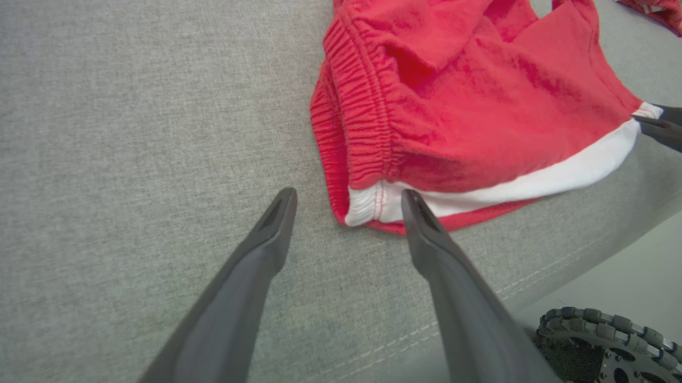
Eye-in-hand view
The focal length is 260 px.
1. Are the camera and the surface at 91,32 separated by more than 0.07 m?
Yep
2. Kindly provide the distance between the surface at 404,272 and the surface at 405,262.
Roughly 0.005 m
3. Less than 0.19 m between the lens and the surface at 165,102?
Yep
